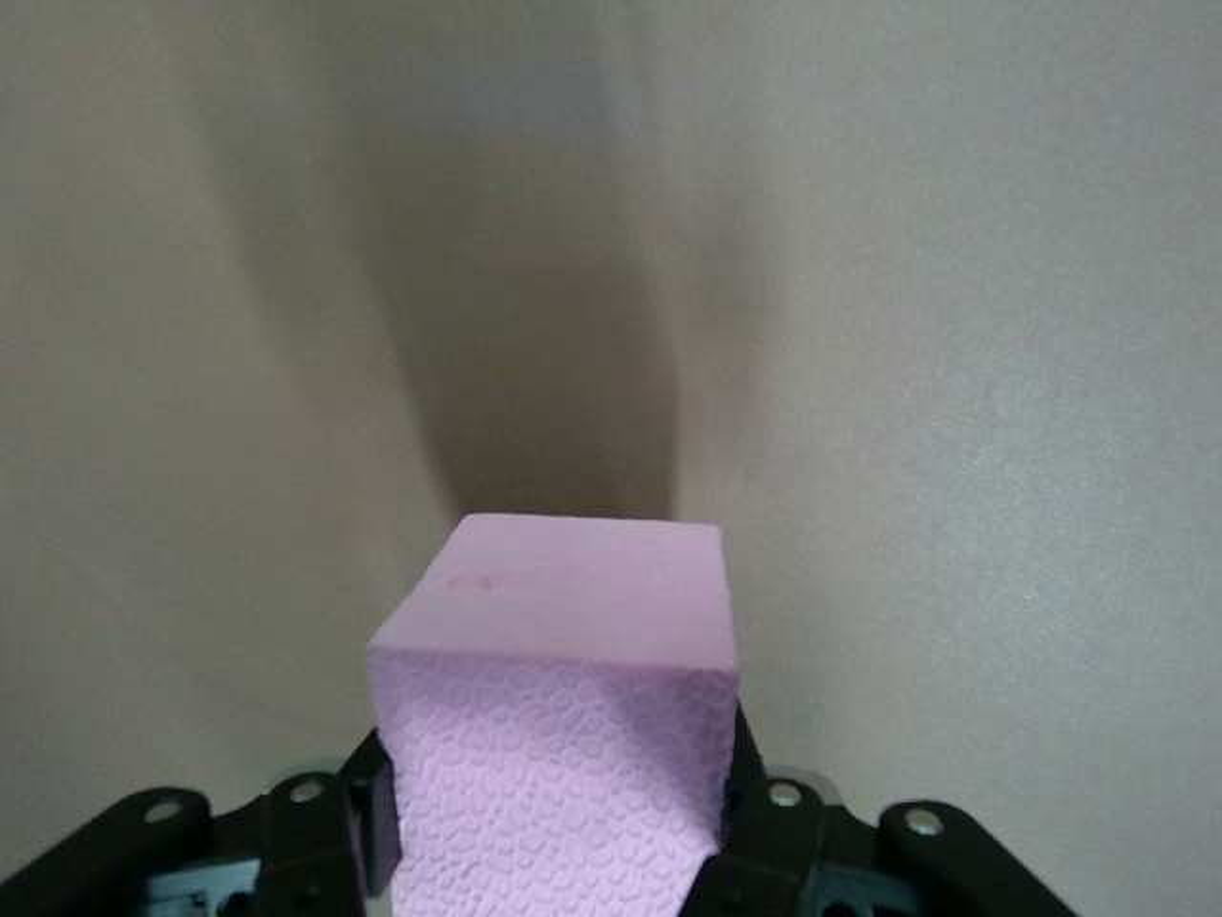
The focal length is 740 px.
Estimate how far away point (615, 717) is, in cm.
11.9
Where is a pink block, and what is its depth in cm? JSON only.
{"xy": [554, 673], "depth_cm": 11.8}
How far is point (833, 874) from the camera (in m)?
0.104
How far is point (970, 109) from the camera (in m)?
0.162
